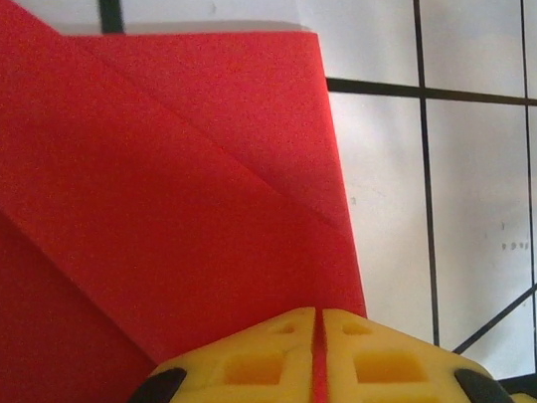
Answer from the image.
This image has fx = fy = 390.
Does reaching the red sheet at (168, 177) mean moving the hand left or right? left
